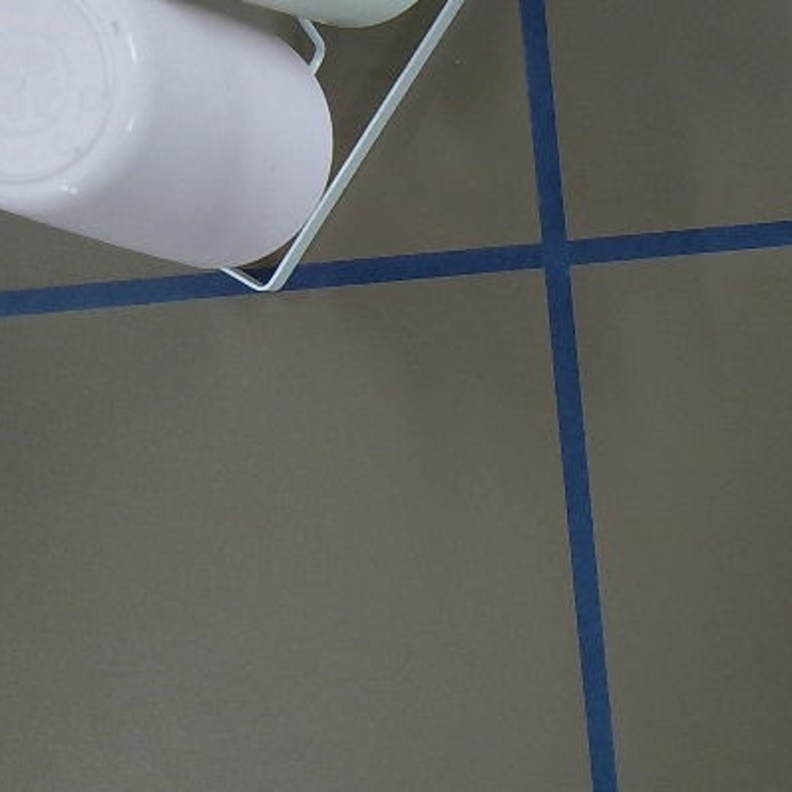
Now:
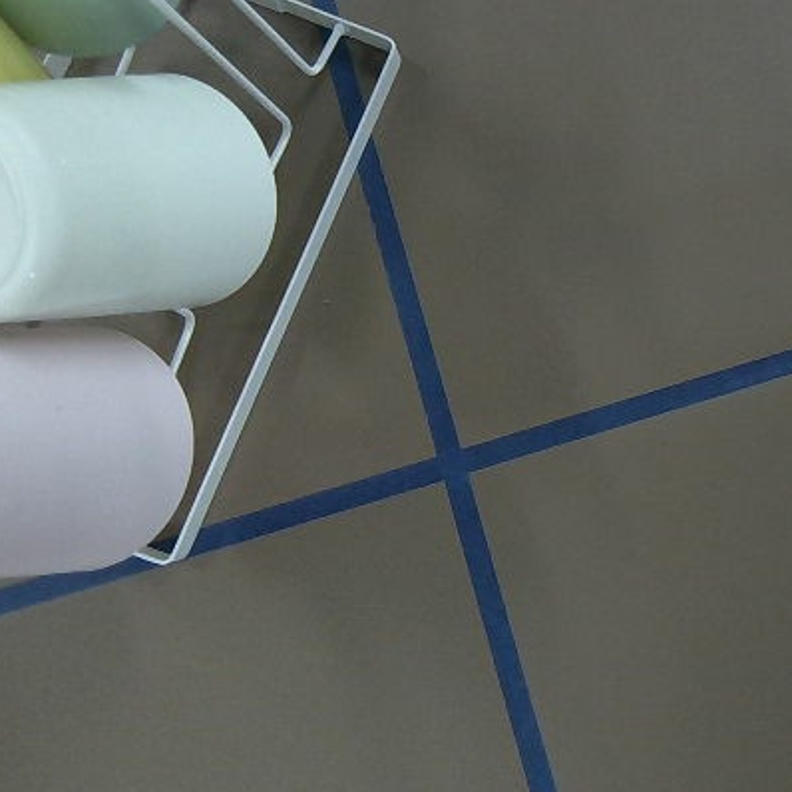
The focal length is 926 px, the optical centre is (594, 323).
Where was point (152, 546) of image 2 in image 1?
[247, 272]
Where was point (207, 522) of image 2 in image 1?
[305, 260]
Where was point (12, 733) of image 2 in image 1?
[90, 422]
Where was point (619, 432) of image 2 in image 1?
[727, 256]
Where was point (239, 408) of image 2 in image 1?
[357, 151]
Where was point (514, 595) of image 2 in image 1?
[592, 392]
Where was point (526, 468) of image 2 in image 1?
[627, 272]
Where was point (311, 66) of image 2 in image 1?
out of view
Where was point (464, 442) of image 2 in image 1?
[571, 234]
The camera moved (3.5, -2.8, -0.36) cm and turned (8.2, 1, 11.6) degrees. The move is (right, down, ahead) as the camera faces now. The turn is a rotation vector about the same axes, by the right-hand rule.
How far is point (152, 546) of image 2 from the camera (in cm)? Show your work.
In image 1: (247, 272)
Lens distortion: small
Without the rotation = (247, 272) rotated by (-8.2, -1, -11.6) degrees = (236, 478)
Parallax in x = 236 - 152 = 84 px
Pixels from centre = 236 - 594 = -358 px
Depth = (focal length × move right - pixels from centre × move ahead) / parallax = (926 × 3.5 - (-358) × (-0.36)) / 84 = (3241 - 128.88) / 84 = 3112.12 / 84 = 37.0 cm
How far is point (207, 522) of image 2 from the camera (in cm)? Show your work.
In image 1: (305, 260)
Lens distortion: small
Without the rotation = (305, 260) rotated by (-8.2, -1, -11.6) degrees = (292, 454)
Parallax in x = 292 - 207 = 85 px
Pixels from centre = 292 - 594 = -302 px
Depth = (focal length × move right - pixels from centre × move ahead) / parallax = (926 × 3.5 - (-302) × (-0.36)) / 85 = (3241 - 108.72) / 85 = 3132.28 / 85 = 36.9 cm
